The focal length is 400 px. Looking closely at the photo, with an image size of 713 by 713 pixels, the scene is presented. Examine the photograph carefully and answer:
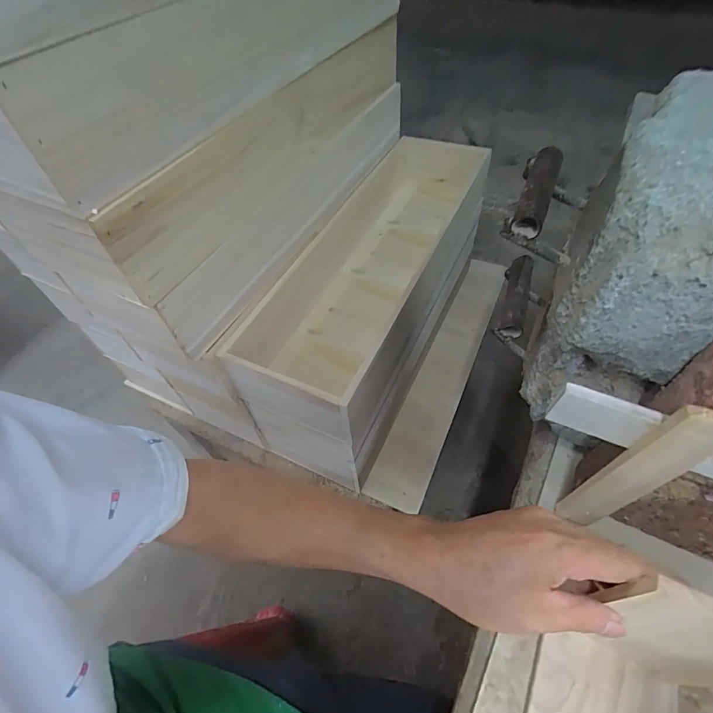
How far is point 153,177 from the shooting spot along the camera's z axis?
320 millimetres

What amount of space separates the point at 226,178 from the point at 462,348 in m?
0.534

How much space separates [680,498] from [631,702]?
14.4 cm

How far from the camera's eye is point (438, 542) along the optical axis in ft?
0.825

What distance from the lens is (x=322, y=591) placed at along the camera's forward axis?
919 millimetres

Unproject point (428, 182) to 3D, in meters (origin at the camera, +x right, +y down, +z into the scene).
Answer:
(0.142, -0.342, 0.781)

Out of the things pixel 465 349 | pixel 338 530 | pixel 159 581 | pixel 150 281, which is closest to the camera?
pixel 338 530

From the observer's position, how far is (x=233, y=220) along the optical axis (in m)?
0.422

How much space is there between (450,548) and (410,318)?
1.059 ft

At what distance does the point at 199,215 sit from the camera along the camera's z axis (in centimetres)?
37.5

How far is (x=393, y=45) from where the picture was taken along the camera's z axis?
58.5 cm

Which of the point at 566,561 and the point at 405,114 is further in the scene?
the point at 405,114

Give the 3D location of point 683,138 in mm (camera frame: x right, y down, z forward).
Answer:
(183, -122, 222)

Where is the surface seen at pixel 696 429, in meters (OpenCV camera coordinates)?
(0.175, 0.038, 0.204)

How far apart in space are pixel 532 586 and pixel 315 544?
0.139 metres

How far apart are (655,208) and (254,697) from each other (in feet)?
1.583

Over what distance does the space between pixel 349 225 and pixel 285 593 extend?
2.719 ft

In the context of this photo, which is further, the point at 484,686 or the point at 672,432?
the point at 484,686

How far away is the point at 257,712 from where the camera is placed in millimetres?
351

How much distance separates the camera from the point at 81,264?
1.174 feet

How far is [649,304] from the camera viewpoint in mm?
226

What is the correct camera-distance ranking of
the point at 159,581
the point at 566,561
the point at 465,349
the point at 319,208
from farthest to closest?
the point at 159,581 > the point at 465,349 > the point at 319,208 > the point at 566,561

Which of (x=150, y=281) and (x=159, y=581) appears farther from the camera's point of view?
(x=159, y=581)
